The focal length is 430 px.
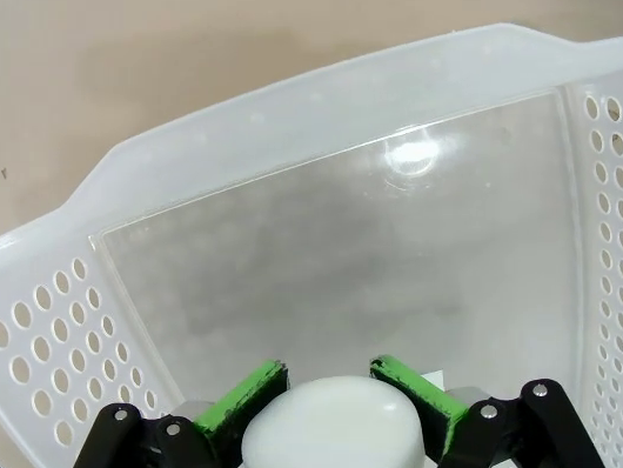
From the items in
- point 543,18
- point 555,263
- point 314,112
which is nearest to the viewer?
point 314,112

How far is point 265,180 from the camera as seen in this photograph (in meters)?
0.14

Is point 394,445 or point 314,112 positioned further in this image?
point 394,445

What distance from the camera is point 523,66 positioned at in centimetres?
6.2

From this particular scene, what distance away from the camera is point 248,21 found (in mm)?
128

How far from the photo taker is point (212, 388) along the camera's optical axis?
0.552 feet

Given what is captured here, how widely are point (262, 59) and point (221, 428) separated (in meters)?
0.11

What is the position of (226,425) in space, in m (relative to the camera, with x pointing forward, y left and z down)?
(0.103, 0.022, 0.050)

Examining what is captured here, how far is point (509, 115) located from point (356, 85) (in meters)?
0.10

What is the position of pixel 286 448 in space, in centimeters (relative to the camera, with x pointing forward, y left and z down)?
(9.9, 0.6, 5.5)

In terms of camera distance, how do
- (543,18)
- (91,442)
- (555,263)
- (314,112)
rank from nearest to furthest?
(314,112), (91,442), (543,18), (555,263)

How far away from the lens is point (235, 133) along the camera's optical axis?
6.5cm

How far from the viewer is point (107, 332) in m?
0.14

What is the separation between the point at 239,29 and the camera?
5.07 inches

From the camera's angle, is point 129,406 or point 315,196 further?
point 315,196

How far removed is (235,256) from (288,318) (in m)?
0.03

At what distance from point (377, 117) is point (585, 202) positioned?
124 mm

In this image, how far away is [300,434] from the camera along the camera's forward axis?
0.335ft

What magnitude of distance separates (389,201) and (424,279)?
0.109 ft

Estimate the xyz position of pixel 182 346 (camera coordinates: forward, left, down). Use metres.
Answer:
(0.162, 0.051, 0.045)

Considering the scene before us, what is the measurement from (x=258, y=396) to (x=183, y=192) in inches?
2.77

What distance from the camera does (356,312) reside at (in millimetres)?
159

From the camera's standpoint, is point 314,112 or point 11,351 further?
point 11,351
